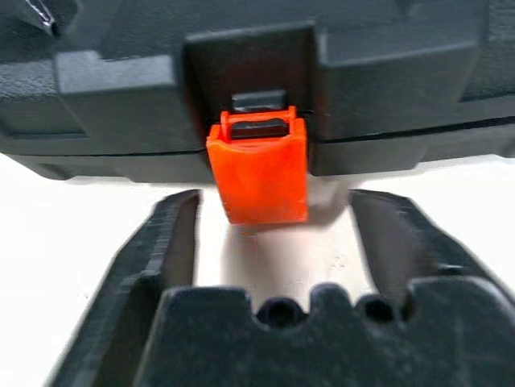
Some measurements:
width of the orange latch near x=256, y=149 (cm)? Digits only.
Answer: 2.7
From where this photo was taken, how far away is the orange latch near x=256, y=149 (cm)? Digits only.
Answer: 8.6
